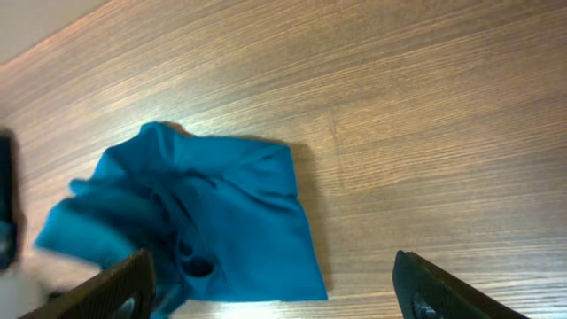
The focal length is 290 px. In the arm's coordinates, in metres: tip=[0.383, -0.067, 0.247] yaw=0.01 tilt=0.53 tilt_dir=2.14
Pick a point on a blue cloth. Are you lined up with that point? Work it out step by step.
Blue cloth: pixel (190, 198)
Going straight down, the gripper lands at: (346, 191)
Error right in the picture ~ -0.193 m
Error up in the picture ~ -0.012 m
Picture right, in the arm's axes = (cos(yaw), sin(yaw)) = (cos(0.01), sin(0.01)) = (1.000, 0.010)
Picture up, in the arm's axes = (-sin(yaw), cos(yaw)) = (-0.010, 1.000)
Move = error right * picture right + error up * picture up = -0.193 * (1.000, 0.010) + (-0.012) * (-0.010, 1.000) = (-0.193, -0.014) m
Target = tip + move = (0.383, -0.067) + (-0.193, -0.014) = (0.190, -0.081) m
Distance to move = sqrt((-0.193)**2 + (-0.014)**2) = 0.194 m
Lined up (within 0.02 m)? 0.194 >= 0.02, so no
